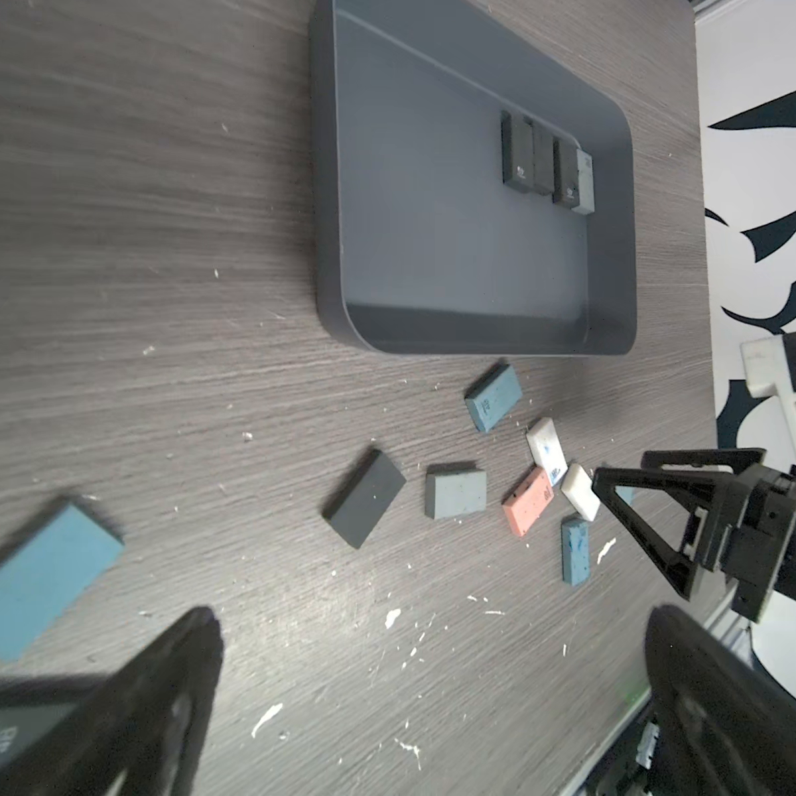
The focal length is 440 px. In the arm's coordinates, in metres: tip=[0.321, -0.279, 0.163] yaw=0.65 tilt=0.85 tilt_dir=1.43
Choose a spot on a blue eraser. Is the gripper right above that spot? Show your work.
Blue eraser: pixel (22, 598)
Where the gripper would land: (231, 523)
Gap right in the picture ≈ -0.071 m
Gap up in the picture ≈ -0.014 m
Picture right, in the arm's axes = (cos(yaw), sin(yaw)) = (cos(0.65), sin(0.65)) = (0.796, 0.605)
Picture up, in the arm's axes = (-sin(yaw), cos(yaw)) = (-0.605, 0.796)
Move = gap right * picture right + gap up * picture up = -0.071 * (0.796, 0.605) + (-0.014) * (-0.605, 0.796) = (-0.048, -0.054) m
New position = tip + move = (0.321, -0.279) + (-0.048, -0.054) = (0.273, -0.333) m
Distance to move = sqrt((-0.048)^2 + (-0.054)^2) = 0.072 m
Lined up (within 0.02 m)? 0.072 >= 0.02, so no
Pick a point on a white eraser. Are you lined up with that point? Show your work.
White eraser: pixel (543, 443)
Where the gripper would land: (231, 523)
Gap right in the picture ≈ 0.224 m
Gap up in the picture ≈ 0.028 m
Picture right, in the arm's axes = (cos(yaw), sin(yaw)) = (cos(0.65), sin(0.65)) = (0.796, 0.605)
Picture up, in the arm's axes = (-sin(yaw), cos(yaw)) = (-0.605, 0.796)
Move = gap right * picture right + gap up * picture up = 0.224 * (0.796, 0.605) + 0.028 * (-0.605, 0.796) = (0.161, 0.158) m
New position = tip + move = (0.321, -0.279) + (0.161, 0.158) = (0.482, -0.121) m
Distance to move = sqrt(0.161^2 + 0.158^2) = 0.226 m
Lined up (within 0.02 m)? 0.226 >= 0.02, so no
